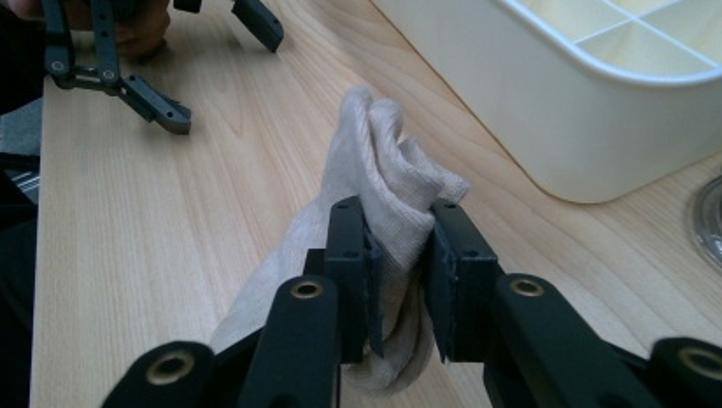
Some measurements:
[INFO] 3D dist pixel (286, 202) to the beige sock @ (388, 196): 117 mm
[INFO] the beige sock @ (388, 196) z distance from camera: 93 mm
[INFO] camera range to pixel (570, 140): 146 mm
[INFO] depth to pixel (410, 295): 100 mm
